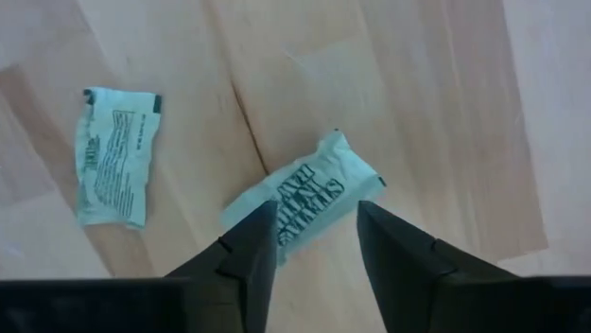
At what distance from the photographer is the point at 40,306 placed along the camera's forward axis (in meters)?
0.033

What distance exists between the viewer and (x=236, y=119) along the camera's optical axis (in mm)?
111

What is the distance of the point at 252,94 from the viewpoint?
108mm

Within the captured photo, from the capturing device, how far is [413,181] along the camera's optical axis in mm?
113

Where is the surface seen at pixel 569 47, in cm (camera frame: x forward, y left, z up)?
(9.9, -8.9, 3.8)

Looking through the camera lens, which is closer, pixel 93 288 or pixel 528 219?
pixel 93 288

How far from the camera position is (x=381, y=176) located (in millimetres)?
114

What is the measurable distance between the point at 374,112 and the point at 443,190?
39 millimetres

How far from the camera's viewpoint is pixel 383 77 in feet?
0.343

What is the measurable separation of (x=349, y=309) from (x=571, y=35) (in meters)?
0.126

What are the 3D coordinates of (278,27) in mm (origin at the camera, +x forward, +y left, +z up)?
(102, 6, 46)

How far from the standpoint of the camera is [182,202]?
121 millimetres

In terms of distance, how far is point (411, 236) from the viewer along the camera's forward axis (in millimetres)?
78

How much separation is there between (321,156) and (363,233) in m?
0.030

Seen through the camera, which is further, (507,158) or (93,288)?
(507,158)

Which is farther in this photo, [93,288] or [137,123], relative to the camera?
[137,123]

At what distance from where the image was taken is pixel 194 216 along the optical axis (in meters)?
0.122

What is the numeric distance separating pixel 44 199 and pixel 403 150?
0.143 metres

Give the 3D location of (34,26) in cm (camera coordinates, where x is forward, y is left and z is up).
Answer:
(10.6, 9.1, 4.9)

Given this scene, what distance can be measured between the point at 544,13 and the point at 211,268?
0.123 metres

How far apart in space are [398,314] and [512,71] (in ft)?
0.284
